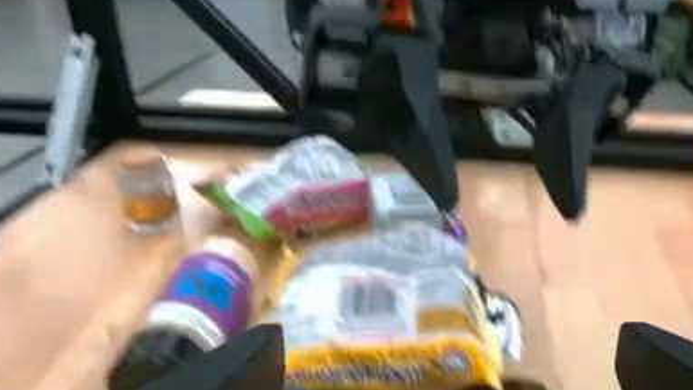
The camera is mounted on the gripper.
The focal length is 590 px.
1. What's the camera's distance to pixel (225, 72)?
Roughly 385.2 cm
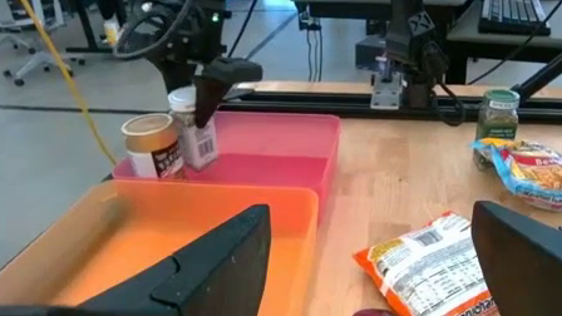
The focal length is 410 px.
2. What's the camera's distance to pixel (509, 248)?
Roughly 8.1 cm
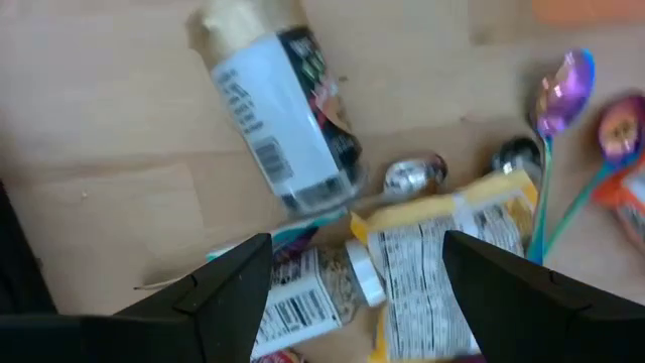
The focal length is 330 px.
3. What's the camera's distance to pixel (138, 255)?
Roughly 23.1 cm
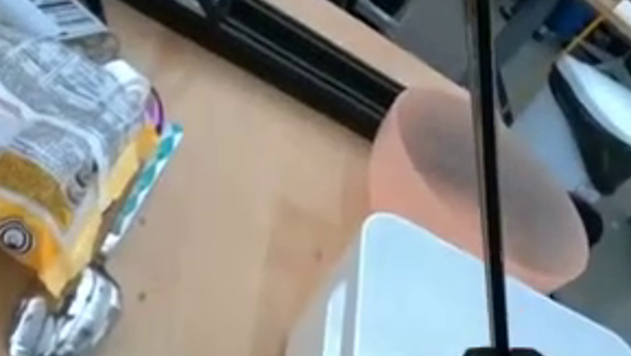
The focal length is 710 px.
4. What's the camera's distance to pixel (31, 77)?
Roughly 32.7 cm
